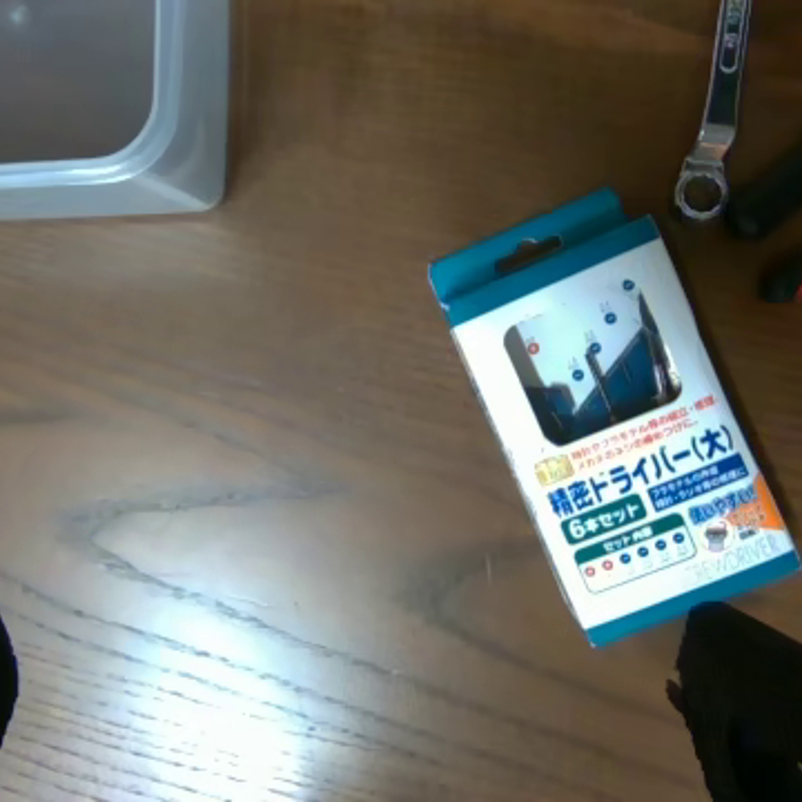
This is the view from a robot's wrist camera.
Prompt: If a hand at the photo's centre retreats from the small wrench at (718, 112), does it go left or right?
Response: left

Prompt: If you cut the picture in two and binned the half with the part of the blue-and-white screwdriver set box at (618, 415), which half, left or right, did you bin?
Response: right

